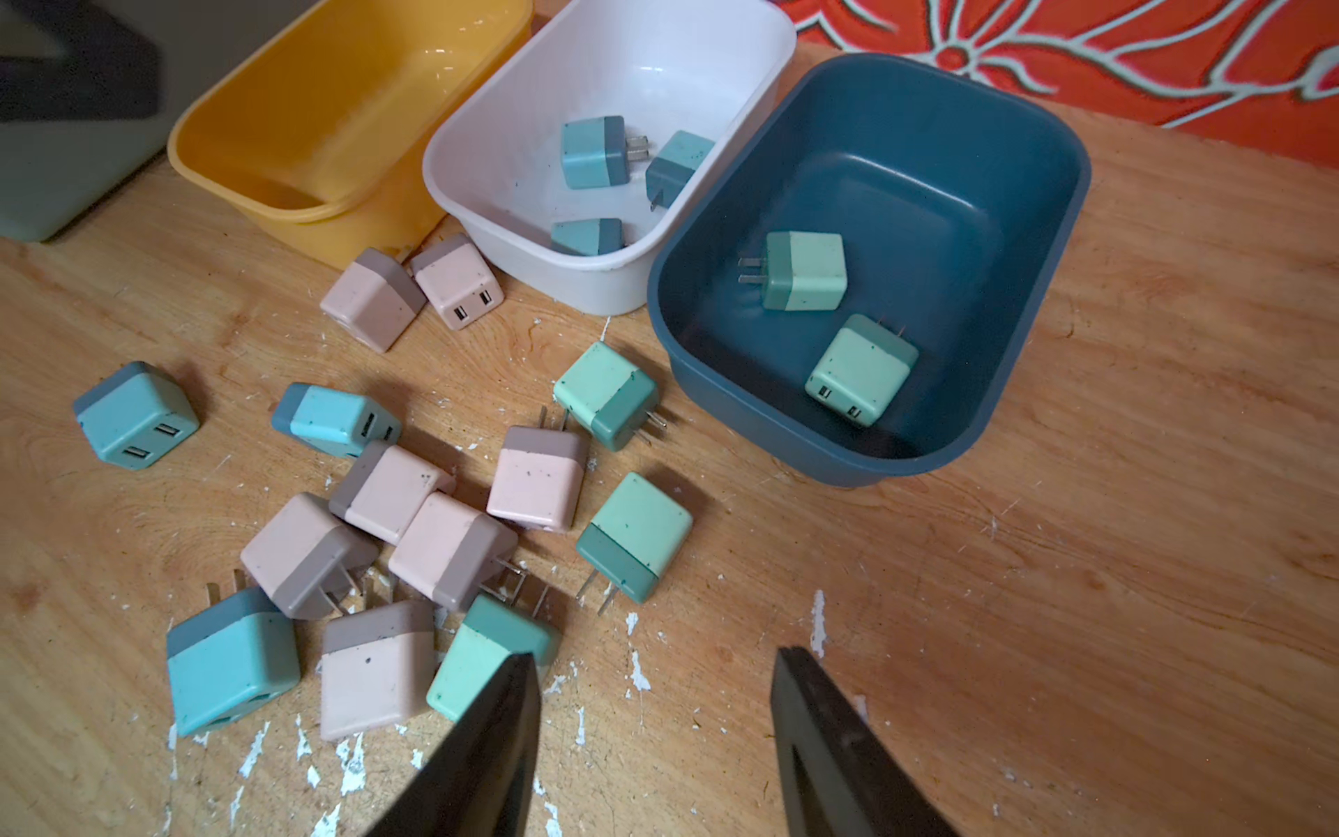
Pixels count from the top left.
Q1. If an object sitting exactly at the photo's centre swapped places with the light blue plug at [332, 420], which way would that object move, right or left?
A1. left

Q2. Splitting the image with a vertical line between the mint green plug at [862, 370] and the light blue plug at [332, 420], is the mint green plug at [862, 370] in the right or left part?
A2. right

